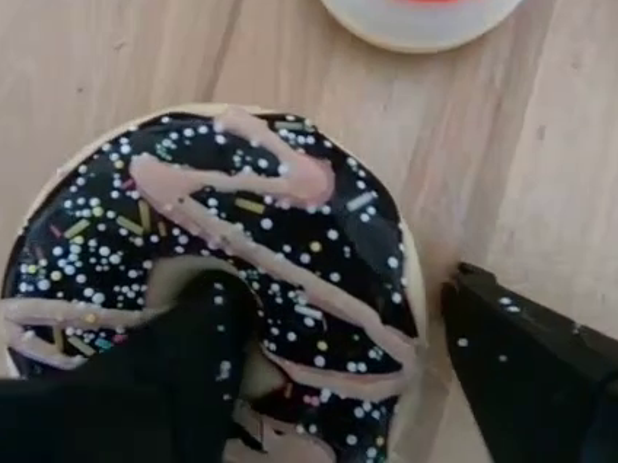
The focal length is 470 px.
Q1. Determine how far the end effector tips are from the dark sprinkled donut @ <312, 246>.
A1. around 38 mm

